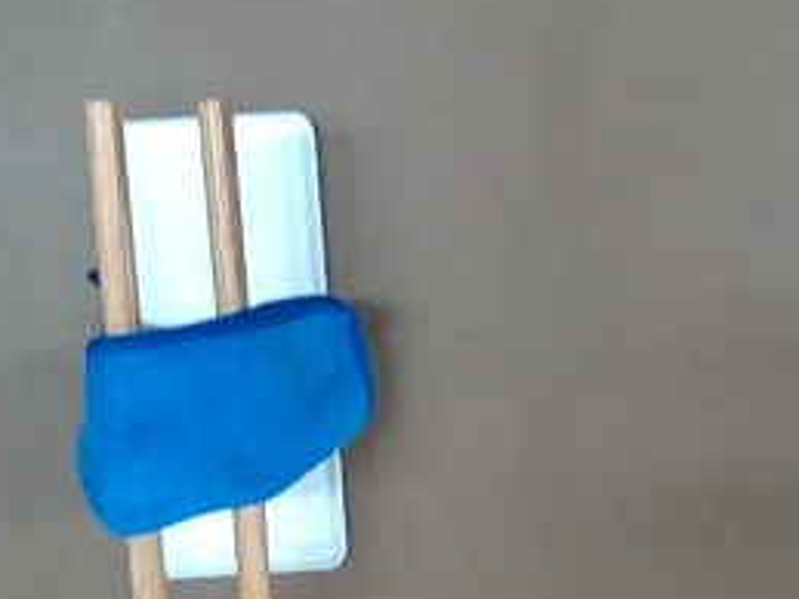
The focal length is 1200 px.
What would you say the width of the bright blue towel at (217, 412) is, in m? I'd say 0.08 m.
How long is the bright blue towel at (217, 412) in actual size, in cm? About 14 cm, I think.
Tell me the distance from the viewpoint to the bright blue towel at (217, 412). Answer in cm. Estimated at 53 cm.
